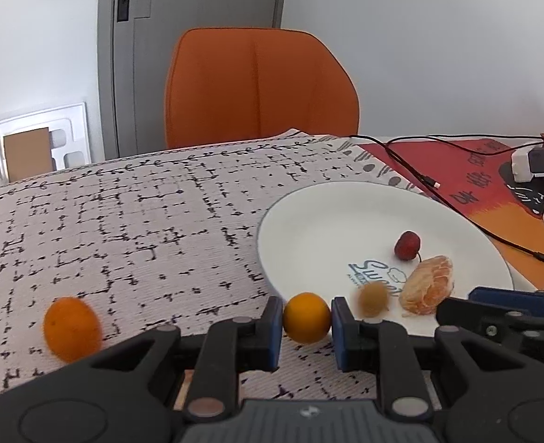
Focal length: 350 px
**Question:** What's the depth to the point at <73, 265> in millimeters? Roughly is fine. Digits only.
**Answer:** 255

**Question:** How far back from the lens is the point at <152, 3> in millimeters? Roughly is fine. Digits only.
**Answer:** 1247

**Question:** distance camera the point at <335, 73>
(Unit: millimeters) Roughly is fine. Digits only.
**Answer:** 778

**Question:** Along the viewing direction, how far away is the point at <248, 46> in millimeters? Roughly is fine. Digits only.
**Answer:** 722

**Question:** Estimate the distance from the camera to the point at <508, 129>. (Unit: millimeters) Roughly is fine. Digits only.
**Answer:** 700

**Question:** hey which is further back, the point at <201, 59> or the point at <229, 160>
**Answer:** point at <201, 59>

